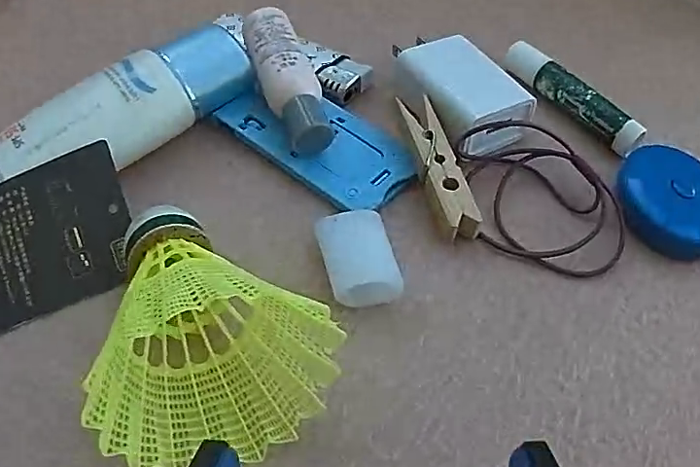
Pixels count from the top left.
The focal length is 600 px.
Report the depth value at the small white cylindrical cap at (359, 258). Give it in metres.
0.181
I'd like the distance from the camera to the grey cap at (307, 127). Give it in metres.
0.197
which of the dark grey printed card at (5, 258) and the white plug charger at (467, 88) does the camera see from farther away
white plug charger
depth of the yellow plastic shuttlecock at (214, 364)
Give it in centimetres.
16.5
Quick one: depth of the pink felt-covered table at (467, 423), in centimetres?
16.6
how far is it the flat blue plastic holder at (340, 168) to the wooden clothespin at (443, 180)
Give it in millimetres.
37
